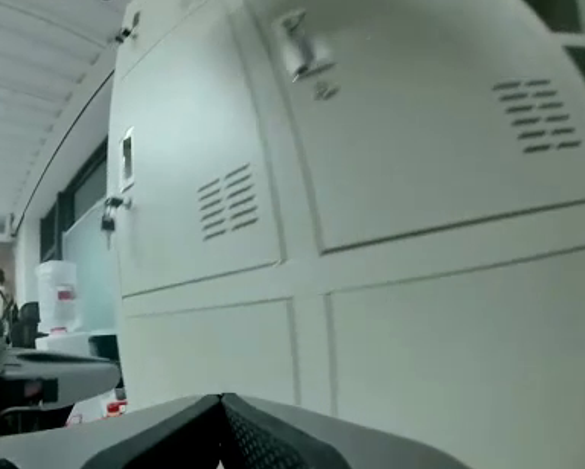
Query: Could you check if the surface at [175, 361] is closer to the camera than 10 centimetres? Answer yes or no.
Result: no
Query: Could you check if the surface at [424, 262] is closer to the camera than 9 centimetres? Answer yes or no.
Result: no
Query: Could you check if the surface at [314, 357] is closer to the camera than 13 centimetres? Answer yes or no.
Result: no
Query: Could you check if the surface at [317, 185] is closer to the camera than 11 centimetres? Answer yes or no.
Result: no
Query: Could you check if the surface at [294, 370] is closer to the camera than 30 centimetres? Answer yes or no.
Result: yes
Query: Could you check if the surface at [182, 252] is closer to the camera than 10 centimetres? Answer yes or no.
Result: no
